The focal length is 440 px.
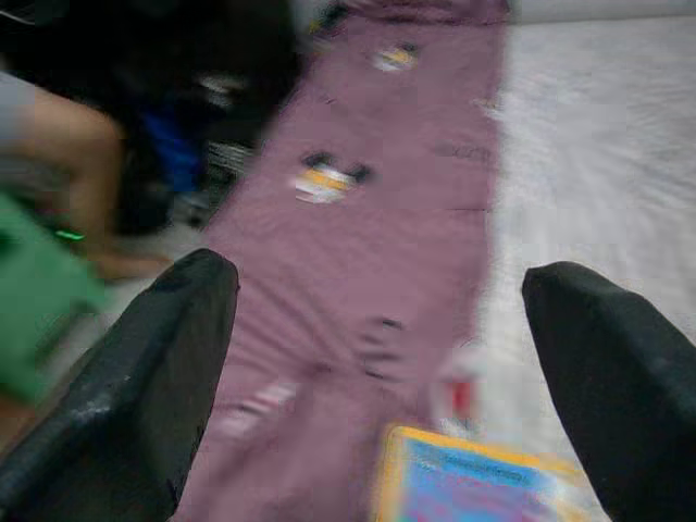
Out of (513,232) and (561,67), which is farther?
(561,67)

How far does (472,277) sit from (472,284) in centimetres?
1.0

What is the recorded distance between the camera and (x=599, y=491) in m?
0.07

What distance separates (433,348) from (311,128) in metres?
0.55

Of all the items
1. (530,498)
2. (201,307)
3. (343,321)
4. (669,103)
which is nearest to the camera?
(201,307)

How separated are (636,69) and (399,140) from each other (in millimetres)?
550

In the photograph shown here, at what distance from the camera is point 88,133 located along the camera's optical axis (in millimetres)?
896

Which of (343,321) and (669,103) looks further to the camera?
(669,103)

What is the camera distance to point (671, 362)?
0.06m

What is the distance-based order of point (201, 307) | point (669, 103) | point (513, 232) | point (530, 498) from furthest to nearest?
1. point (669, 103)
2. point (513, 232)
3. point (530, 498)
4. point (201, 307)

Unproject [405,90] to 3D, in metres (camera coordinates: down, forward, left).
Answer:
(-0.343, 0.907, -0.114)

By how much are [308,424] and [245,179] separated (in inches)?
20.18

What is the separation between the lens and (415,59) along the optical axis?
1001 millimetres

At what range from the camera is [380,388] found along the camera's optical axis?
0.43 m

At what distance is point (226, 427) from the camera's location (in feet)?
1.36

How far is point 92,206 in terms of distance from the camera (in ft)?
3.25

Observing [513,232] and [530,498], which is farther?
[513,232]

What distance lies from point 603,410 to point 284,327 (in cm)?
46.4

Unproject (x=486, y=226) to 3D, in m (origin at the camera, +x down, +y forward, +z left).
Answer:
(-0.042, 0.614, -0.191)

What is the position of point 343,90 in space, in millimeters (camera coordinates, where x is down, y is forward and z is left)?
(-356, 941, 14)

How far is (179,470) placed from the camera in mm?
71

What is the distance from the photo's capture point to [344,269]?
584mm

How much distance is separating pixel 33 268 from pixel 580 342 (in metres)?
1.14
